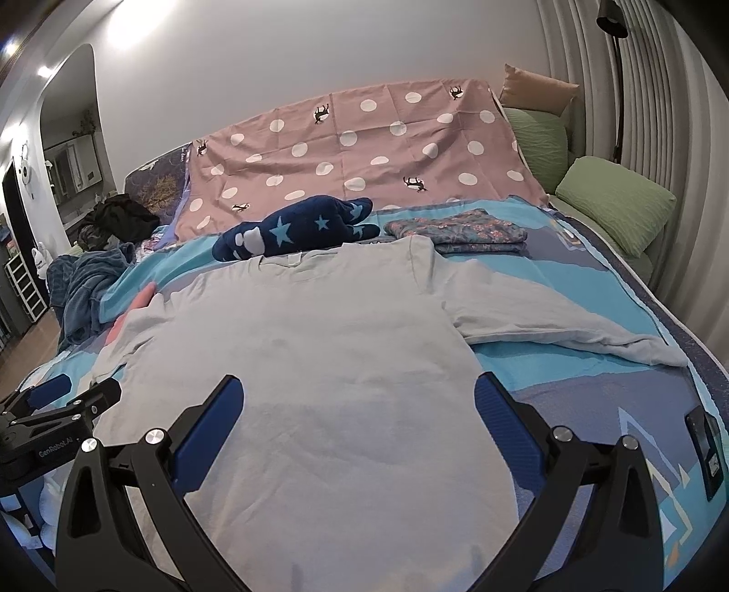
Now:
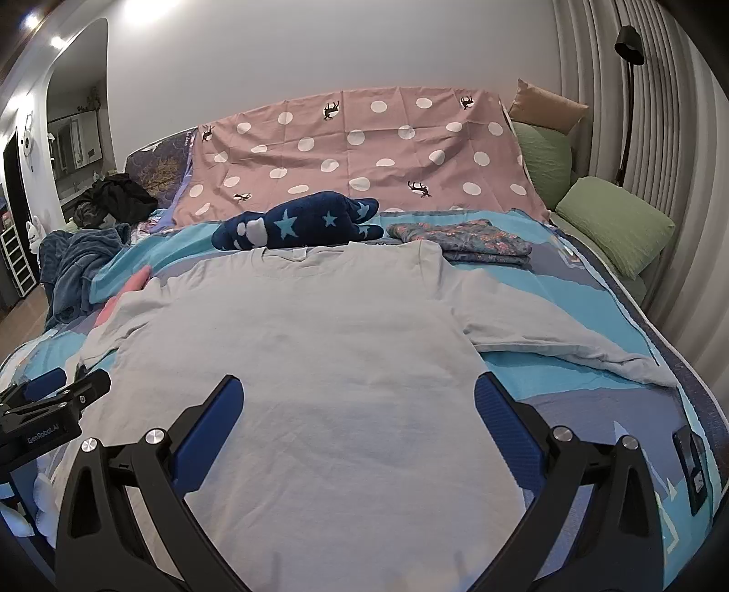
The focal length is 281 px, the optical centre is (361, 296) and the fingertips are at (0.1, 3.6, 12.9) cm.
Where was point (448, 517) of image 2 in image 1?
[439, 513]
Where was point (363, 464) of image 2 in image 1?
[355, 461]
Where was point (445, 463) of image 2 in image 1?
[437, 459]
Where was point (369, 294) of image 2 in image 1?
[361, 294]
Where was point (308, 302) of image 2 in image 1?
[303, 306]
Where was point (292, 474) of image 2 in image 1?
[286, 472]
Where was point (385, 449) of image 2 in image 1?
[376, 446]
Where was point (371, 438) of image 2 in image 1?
[362, 436]
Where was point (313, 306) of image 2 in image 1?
[307, 310]
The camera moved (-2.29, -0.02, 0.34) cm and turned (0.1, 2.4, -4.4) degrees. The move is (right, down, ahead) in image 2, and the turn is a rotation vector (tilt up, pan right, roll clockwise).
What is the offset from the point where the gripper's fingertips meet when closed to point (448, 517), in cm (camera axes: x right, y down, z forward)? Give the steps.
In image 1: (439, 513)
Lens distortion: too large to triangulate
Depth ≈ 13.5 cm
Right of the camera ≈ 5.7 cm
Down from the camera ≈ 14.4 cm
Offset = (right, down, depth) − fingertips = (5.7, 14.4, 13.5) − (0.1, 3.6, 12.9) = (5.6, 10.8, 0.6) cm
Between the fingers? no
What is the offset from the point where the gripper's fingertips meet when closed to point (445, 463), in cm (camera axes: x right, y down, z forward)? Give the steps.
In image 1: (437, 459)
Lens distortion: too large to triangulate
Depth ≈ 16.8 cm
Right of the camera ≈ 6.0 cm
Down from the camera ≈ 11.9 cm
Offset = (right, down, depth) − fingertips = (6.0, 11.9, 16.8) − (0.1, 3.6, 12.9) = (5.9, 8.3, 3.9) cm
Between the fingers? no
